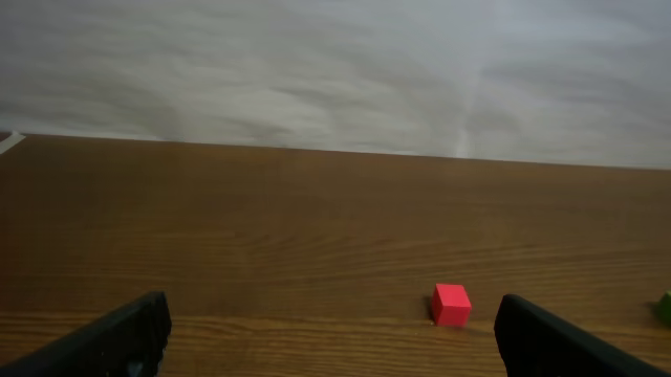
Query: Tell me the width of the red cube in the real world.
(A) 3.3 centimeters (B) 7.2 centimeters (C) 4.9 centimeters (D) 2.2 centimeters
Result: A
